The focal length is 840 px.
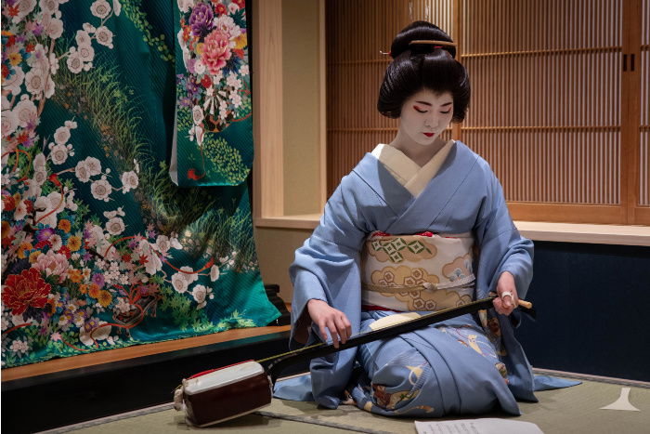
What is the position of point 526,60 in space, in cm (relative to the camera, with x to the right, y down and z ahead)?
(110, -85, 459)

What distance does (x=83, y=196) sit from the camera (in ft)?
12.1

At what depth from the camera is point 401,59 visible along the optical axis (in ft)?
9.46

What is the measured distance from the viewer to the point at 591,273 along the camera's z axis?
3613 millimetres

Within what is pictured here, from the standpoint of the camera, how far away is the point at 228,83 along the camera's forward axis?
420 centimetres

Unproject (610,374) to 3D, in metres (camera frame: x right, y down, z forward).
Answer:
(1.21, 0.67, 3.58)

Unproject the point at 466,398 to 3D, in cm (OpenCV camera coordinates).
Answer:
(44, 56, 262)

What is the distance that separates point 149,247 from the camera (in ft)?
12.8

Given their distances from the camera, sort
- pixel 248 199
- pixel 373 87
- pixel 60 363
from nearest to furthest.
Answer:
pixel 60 363, pixel 248 199, pixel 373 87

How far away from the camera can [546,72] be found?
4543mm

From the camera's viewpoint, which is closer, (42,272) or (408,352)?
(408,352)

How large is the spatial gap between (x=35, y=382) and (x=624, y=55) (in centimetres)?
319

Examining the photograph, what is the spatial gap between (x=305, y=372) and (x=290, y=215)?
1383mm

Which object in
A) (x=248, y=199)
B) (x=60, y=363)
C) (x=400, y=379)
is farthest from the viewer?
(x=248, y=199)

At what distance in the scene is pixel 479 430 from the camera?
8.07 ft

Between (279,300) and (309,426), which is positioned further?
(279,300)

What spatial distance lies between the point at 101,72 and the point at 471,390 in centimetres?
216

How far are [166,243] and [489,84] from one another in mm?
2020

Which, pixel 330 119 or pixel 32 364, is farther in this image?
pixel 330 119

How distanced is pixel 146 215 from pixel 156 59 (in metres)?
0.73

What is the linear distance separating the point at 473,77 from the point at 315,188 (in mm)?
1166

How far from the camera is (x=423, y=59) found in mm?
2830

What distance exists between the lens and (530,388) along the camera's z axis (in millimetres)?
2859
